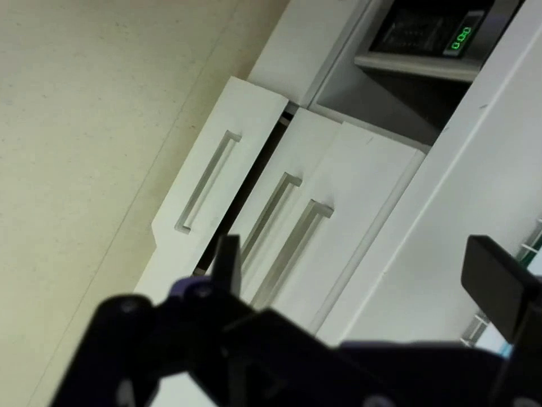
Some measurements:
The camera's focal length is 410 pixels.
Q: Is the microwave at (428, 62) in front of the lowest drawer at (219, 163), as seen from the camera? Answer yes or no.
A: yes
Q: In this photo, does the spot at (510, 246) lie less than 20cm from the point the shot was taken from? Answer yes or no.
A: no
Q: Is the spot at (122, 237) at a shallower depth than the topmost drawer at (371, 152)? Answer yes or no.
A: no
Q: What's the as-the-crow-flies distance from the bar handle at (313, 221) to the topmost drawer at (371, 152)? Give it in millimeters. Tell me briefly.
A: The bar handle at (313, 221) and the topmost drawer at (371, 152) are 118mm apart.
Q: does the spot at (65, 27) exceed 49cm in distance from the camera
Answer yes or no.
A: yes
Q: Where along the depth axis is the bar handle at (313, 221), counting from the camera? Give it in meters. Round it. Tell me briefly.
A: The bar handle at (313, 221) sits 0.56m from the camera.
